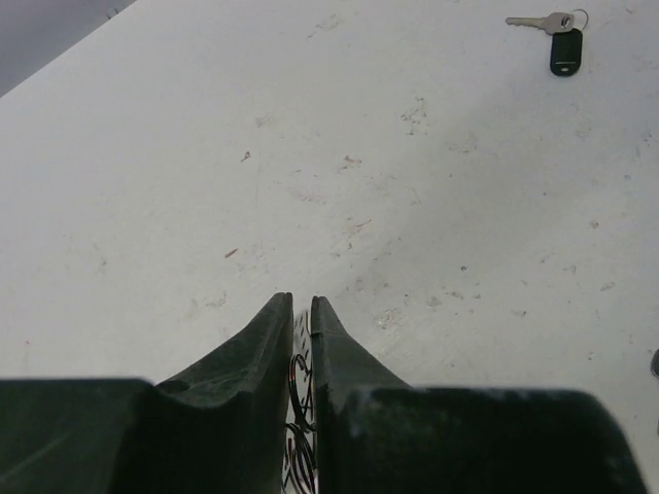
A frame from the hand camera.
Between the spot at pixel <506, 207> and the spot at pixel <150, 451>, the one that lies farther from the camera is the spot at pixel <506, 207>.
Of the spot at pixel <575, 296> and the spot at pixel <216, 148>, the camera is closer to the spot at pixel <575, 296>.
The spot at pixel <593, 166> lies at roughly 32.8 cm from the camera.
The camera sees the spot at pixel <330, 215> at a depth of 36.2 cm.
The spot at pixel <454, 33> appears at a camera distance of 39.8 cm.
